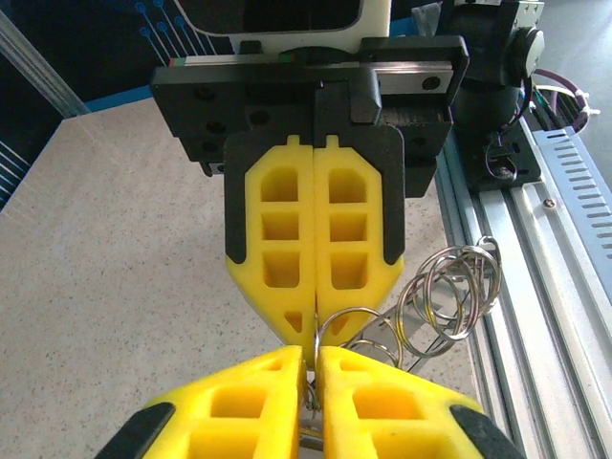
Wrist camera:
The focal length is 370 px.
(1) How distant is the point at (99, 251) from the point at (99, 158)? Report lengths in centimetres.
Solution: It's about 23cm.
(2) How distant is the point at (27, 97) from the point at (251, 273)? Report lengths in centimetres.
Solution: It's about 87cm.
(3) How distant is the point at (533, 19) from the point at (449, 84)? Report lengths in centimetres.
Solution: It's about 28cm.
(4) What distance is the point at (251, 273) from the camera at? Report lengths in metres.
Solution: Somewhere near 0.11m.
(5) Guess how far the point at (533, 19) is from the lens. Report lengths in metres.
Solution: It's about 0.33m away.
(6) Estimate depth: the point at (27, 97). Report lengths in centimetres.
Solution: Depth: 73cm.
